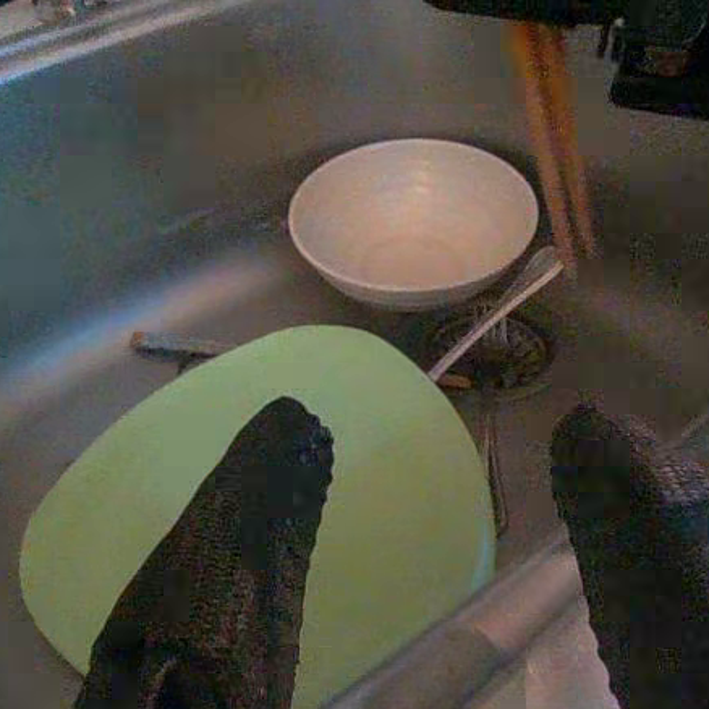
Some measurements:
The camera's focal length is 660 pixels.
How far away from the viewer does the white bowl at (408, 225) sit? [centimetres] 42.3 centimetres
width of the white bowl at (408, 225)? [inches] 6.1 inches
